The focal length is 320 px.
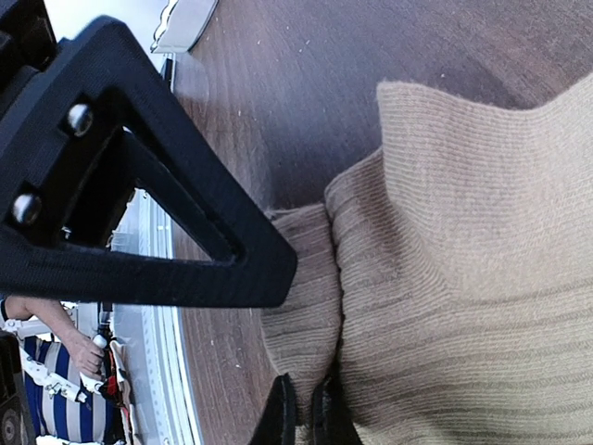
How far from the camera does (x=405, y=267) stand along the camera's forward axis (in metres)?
0.075

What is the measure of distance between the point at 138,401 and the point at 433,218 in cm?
46.3

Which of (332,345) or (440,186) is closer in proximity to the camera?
(440,186)

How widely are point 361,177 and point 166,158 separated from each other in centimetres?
5.4

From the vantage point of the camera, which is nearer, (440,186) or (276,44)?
(440,186)

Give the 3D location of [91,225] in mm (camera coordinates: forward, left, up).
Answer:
(98, 77, -2)

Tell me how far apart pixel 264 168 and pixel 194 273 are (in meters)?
0.088

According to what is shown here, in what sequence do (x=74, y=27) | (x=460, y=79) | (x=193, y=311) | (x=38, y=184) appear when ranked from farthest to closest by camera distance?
(x=74, y=27) → (x=193, y=311) → (x=460, y=79) → (x=38, y=184)

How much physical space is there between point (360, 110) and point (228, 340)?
130 millimetres

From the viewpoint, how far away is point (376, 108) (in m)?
0.096

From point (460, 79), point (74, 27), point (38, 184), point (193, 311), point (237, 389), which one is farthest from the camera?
point (74, 27)

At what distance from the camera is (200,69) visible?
0.883 ft

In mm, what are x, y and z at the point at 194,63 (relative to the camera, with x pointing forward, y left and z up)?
(297, 115, 169)

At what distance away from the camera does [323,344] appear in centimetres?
8.5

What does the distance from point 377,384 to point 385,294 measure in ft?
0.082

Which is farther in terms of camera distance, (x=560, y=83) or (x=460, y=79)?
(x=460, y=79)

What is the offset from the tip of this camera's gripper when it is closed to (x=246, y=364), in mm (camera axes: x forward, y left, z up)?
(48, 28, -15)

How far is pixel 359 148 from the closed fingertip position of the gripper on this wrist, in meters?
0.080

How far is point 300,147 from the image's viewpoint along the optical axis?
0.126 meters

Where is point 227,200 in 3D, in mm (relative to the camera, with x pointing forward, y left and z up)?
(73, 17, 5)

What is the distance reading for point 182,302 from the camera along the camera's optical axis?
65 mm

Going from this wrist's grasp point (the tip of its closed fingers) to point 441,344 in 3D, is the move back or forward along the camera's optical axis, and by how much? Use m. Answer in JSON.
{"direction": "back", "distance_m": 0.029}

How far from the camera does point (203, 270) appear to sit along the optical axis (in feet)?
0.223

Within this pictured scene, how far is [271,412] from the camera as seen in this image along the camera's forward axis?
0.227ft

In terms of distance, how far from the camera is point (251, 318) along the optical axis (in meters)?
0.140

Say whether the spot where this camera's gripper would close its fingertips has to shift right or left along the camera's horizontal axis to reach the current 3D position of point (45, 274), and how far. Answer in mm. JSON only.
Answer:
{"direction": "left", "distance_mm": 50}

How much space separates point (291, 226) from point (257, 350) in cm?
6.6
